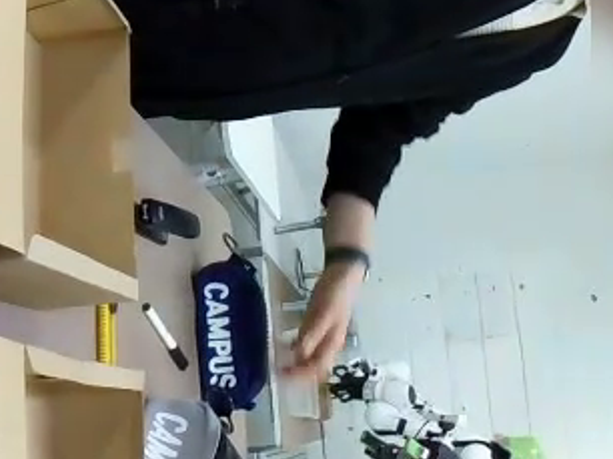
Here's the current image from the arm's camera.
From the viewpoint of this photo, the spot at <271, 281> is 216cm away.
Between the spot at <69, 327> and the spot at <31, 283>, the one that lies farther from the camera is the spot at <69, 327>.
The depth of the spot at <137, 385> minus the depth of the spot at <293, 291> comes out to -188cm.
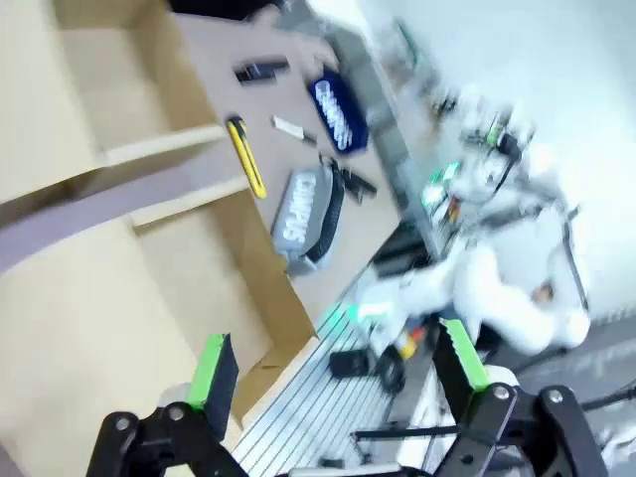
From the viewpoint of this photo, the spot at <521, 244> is 301cm away.
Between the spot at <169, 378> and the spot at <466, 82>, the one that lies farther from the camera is the spot at <466, 82>.
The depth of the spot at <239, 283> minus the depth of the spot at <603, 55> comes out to -170cm.
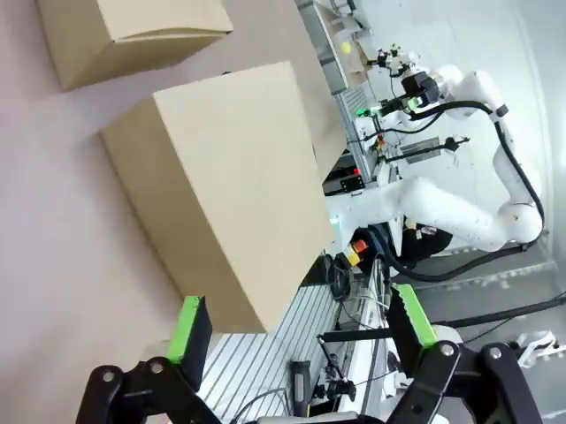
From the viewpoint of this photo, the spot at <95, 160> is 26cm away.
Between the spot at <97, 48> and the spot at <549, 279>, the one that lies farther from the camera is the spot at <549, 279>.
